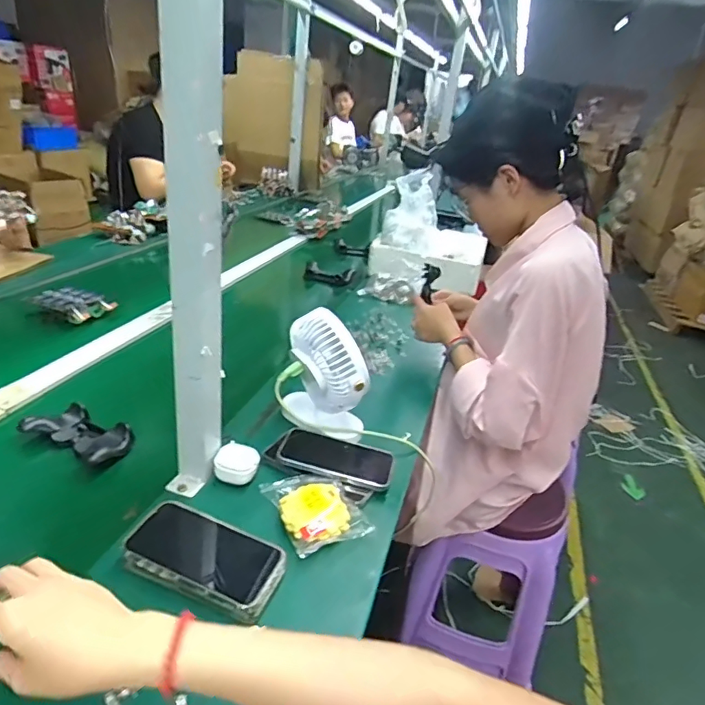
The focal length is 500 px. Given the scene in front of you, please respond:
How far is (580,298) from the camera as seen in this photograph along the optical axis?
788 mm

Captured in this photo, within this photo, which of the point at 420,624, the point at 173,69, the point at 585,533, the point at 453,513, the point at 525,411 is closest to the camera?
the point at 173,69

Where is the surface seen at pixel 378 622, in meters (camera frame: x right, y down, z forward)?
(0.069, 0.727, 1.346)

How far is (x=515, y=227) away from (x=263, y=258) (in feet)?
3.725

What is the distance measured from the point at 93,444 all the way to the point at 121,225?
1.103 m

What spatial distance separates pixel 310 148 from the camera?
107.31 inches

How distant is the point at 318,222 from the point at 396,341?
1033 millimetres

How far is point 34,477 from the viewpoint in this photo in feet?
2.304

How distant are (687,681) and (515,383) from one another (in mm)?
1254

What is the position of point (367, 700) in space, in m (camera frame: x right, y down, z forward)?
(0.011, 0.246, 0.354)

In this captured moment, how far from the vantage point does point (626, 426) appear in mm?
2340

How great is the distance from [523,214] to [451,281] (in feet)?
1.865

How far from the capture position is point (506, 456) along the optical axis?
0.923 metres

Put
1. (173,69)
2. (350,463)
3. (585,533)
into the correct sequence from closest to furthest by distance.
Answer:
1. (173,69)
2. (350,463)
3. (585,533)

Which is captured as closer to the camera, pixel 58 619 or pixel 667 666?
pixel 58 619

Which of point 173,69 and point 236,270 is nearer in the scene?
point 173,69

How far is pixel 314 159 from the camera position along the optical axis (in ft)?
9.126

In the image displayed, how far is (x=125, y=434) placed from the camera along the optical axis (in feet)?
2.369

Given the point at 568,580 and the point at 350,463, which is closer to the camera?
the point at 350,463

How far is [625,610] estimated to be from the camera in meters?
1.539

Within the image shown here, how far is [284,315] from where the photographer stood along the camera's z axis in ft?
9.233

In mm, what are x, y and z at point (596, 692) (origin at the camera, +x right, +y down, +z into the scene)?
(596, 831, 1225)

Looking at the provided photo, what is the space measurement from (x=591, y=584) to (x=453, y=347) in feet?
3.682
